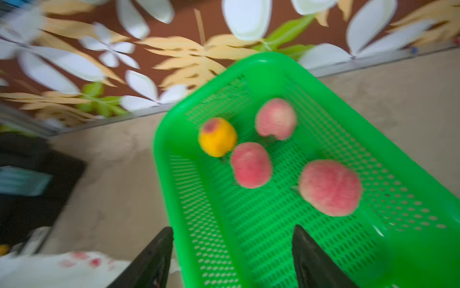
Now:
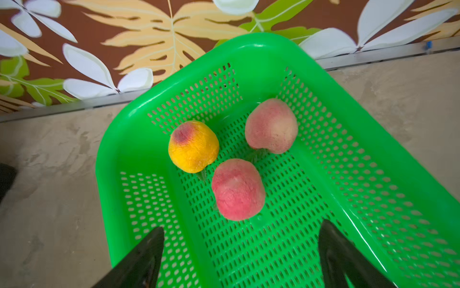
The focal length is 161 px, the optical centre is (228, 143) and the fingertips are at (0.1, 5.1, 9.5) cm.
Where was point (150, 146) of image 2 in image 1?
[186, 137]
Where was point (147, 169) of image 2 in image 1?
[184, 154]
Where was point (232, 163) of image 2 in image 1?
[246, 144]
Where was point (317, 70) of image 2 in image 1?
[307, 76]
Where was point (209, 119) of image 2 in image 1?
[230, 117]
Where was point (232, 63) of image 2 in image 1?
[245, 75]
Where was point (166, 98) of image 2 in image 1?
[197, 102]
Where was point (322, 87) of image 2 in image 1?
[313, 88]
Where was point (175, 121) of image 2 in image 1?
[204, 119]
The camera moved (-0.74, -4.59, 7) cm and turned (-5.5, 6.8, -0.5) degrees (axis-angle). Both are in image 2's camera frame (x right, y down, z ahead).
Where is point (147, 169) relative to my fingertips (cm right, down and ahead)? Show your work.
In image 1: (184, 154)
Lens distortion: small
Without the rotation = (184, 154) rotated by (5.5, -6.8, 0.5) degrees = (163, 138)
Disparity in y = 138 - 169 = -31 px
Pixels from centre = 138 - 143 = -5 px
Depth = (focal length * move down - pixels from centre * move ahead) / disparity = (161 * (-4.59) - (-5) * 7) / (-31) = (-738.99 - (-35)) / (-31) = -703.99 / (-31) = 22.7 cm
Right of the camera ≈ -11.5 cm
Down from the camera ≈ 3.4 cm
From the fingertips = (right, down, depth) - fingertips = (-11.5, 3.4, 22.7) - (0.1, 5.1, 9.5) = (-11.6, -1.7, 13.2) cm
Between the fingers? no
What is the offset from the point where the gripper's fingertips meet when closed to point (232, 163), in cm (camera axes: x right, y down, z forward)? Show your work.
In image 1: (246, 144)
Lens distortion: small
Without the rotation = (246, 144) rotated by (5.5, -6.8, 0.5) degrees = (227, 129)
Disparity in y = 129 - 163 = -34 px
Pixels from centre = 129 - 143 = -14 px
Depth = (focal length * move down - pixels from centre * move ahead) / disparity = (161 * (-4.59) - (-14) * 7) / (-34) = (-738.99 - (-98)) / (-34) = -640.99 / (-34) = 18.9 cm
Right of the camera ≈ 0.4 cm
Down from the camera ≈ 2.2 cm
From the fingertips = (right, down, depth) - fingertips = (0.4, 2.2, 18.9) - (0.1, 5.1, 9.5) = (0.3, -2.9, 9.4) cm
Between the fingers? no
